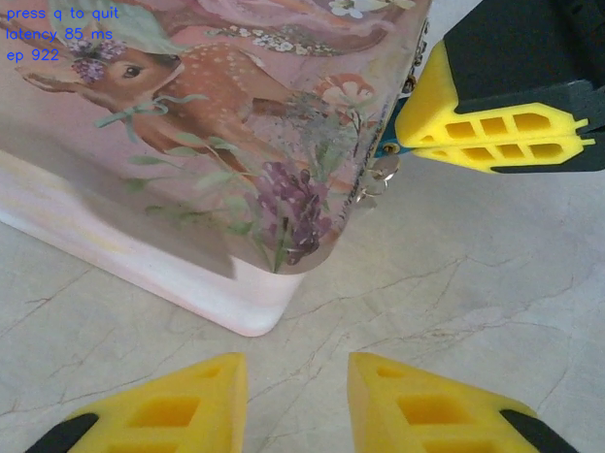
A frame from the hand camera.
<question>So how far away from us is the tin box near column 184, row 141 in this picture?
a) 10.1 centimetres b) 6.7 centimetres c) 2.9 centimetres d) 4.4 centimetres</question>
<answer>a)</answer>
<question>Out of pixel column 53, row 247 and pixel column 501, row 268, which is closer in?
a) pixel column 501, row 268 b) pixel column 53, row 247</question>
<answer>b)</answer>
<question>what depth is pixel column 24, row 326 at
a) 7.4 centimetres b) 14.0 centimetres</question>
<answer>b)</answer>
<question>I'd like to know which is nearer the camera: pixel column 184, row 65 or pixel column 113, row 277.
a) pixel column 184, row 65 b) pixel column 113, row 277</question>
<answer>a)</answer>
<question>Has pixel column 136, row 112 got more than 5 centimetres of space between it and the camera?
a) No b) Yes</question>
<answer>b)</answer>
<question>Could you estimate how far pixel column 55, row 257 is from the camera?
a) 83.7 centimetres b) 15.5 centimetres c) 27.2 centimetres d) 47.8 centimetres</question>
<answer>b)</answer>
